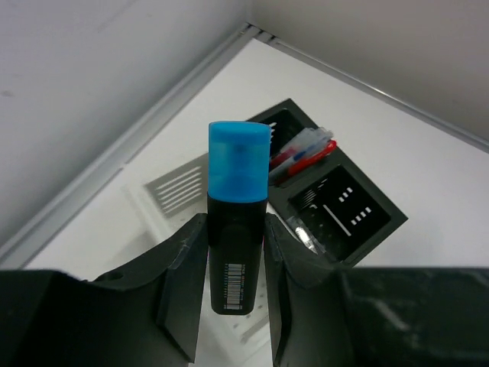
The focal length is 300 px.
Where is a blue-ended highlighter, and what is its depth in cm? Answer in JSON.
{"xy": [238, 144], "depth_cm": 12.2}
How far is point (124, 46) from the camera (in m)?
0.416
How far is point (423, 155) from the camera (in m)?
0.498
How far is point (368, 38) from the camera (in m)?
0.566
